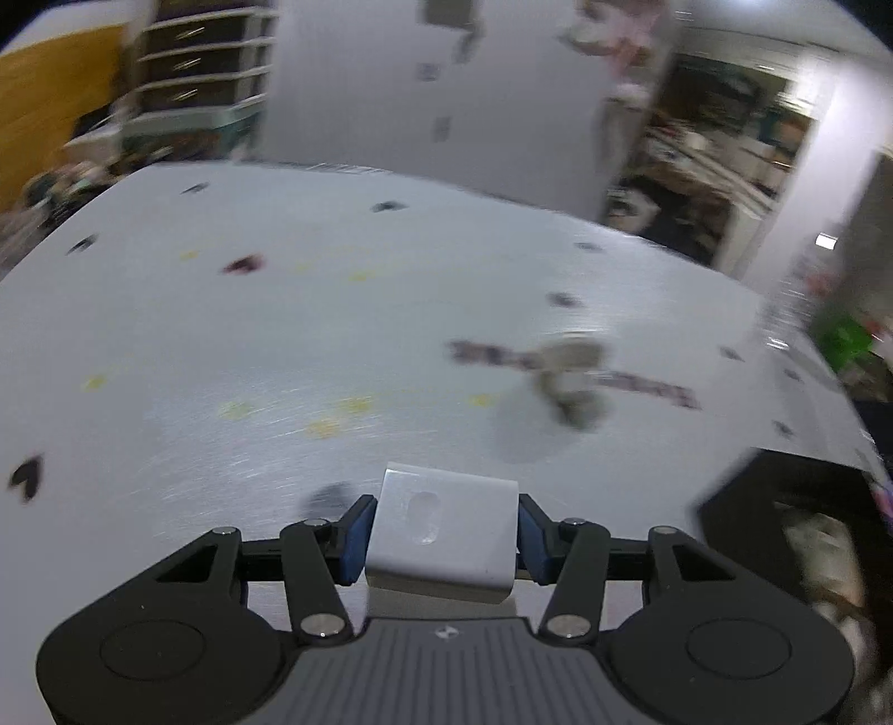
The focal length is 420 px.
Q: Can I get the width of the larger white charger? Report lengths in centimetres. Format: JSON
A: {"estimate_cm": 4.4}
